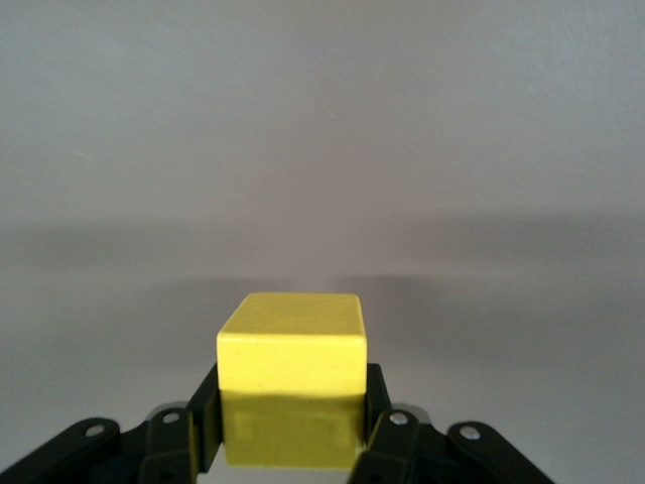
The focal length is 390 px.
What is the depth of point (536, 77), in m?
0.233
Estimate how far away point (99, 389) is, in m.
0.299
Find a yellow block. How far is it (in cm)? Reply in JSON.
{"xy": [292, 348], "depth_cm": 13.1}
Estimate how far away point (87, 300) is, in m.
0.281
